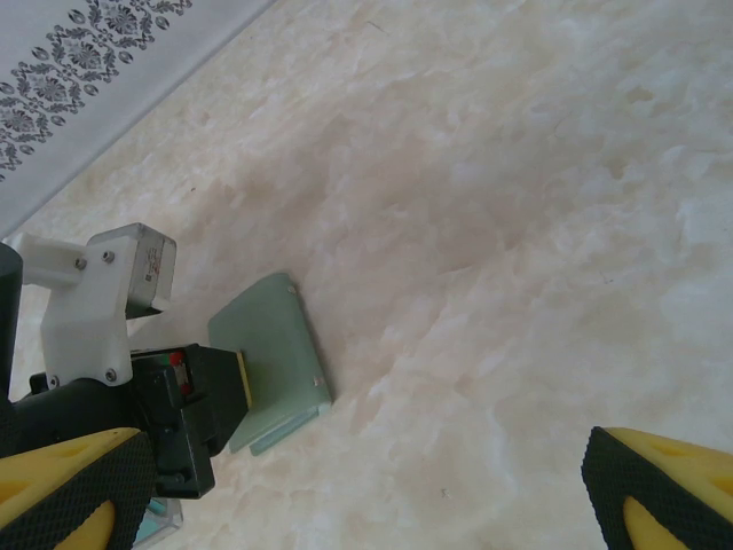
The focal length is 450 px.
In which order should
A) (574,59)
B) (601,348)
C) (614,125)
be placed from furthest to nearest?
(574,59) > (614,125) > (601,348)

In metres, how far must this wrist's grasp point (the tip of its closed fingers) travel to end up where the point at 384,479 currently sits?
0.180

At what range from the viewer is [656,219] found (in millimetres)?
234

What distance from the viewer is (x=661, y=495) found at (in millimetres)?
71

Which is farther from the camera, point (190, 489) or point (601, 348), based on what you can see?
point (601, 348)

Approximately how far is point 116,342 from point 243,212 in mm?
206

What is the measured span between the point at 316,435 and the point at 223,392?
0.069m

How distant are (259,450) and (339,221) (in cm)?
16.8

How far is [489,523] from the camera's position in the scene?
0.223 meters

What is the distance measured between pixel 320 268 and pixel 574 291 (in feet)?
0.557

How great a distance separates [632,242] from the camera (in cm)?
23.6

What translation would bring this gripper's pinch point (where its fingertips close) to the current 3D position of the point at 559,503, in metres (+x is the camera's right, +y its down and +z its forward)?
(0.091, 0.071, 0.119)

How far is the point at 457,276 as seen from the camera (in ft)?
0.905

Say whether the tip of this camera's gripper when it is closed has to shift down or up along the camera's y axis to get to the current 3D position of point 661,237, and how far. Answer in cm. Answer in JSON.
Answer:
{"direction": "up", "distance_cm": 5.7}

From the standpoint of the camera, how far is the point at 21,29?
0.453 meters

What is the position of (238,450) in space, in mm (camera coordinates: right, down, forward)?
(-87, 116, 304)

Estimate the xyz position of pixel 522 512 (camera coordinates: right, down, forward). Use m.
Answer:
(0.076, 0.113, 0.218)

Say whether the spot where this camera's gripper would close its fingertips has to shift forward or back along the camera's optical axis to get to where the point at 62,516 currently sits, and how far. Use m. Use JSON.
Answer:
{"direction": "back", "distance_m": 0.025}

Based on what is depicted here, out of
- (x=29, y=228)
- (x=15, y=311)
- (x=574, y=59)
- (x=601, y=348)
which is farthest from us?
(x=29, y=228)

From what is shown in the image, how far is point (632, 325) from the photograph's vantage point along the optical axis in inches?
8.77

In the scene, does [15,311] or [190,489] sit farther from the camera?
[190,489]

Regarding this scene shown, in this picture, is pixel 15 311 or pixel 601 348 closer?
pixel 15 311

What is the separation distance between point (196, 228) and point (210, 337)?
0.121 metres

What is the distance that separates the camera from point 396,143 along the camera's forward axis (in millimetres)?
333

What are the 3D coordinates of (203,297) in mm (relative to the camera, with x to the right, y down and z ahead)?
(-136, 14, 375)

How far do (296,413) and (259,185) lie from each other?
203mm

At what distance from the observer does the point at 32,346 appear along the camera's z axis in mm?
476
